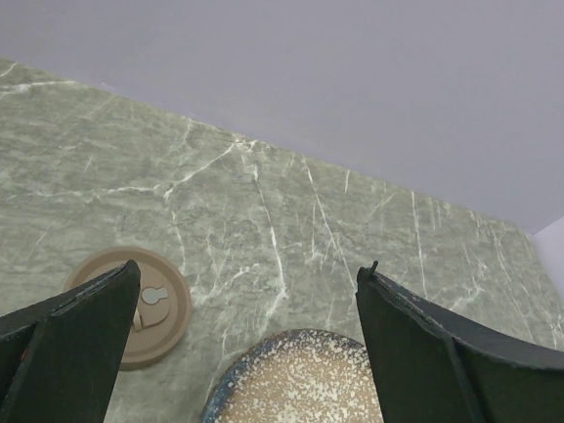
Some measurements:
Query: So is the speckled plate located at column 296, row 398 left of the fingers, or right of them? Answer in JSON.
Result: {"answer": "right"}
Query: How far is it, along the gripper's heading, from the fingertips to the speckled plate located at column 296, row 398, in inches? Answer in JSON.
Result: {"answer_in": 1.2}
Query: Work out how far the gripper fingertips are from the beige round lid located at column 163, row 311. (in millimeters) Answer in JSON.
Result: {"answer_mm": 235}
